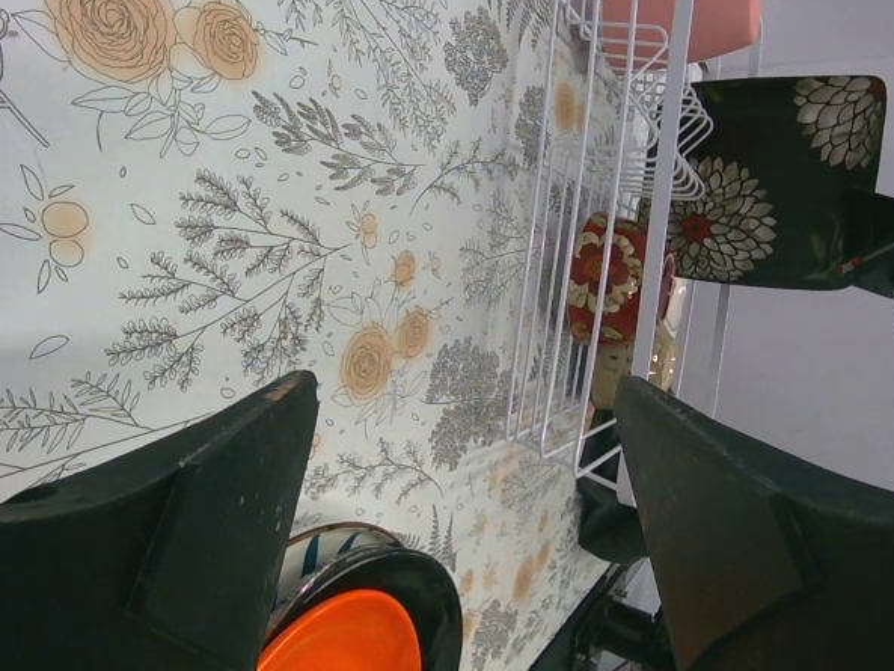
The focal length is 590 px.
Hit the pink cup at (x=725, y=26) sideways toward the nearest side edge of the frame. Which way is that, right or left?

right

Suppose a robot must pull the pink cup at (x=725, y=26), not push it, so it lines up with the image centre. Which side of the pink cup at (x=725, y=26) should the gripper hold, right or left?

left

